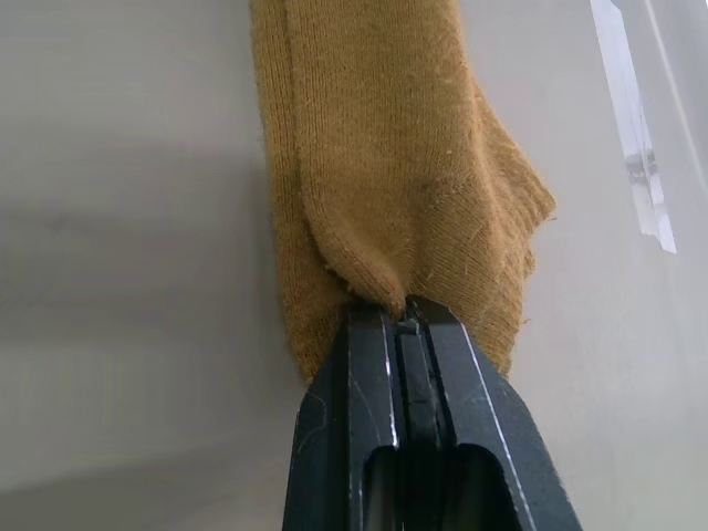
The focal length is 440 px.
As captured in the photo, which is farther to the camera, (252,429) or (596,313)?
(596,313)

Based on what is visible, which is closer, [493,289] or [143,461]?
[143,461]

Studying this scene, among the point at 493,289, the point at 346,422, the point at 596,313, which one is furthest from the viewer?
the point at 596,313

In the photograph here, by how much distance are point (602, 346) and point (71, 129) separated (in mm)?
193

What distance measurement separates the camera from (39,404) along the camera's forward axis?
66 millimetres

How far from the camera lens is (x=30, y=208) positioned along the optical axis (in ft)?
0.230

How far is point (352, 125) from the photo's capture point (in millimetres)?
106

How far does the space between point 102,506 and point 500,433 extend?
63mm

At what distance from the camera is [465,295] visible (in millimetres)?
101

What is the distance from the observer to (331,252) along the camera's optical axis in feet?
0.306

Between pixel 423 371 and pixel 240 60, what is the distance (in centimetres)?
8.2

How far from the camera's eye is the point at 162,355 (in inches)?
3.06

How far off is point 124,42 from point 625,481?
0.215 metres

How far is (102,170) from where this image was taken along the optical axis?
78mm

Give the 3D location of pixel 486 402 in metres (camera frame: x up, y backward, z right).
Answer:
(-0.019, -0.063, 0.020)

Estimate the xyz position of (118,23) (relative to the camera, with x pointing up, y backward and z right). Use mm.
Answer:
(49, -86, -46)

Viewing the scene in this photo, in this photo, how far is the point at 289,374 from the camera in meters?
0.092

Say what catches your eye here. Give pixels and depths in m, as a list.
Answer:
- sock (376, 143): 0.106 m
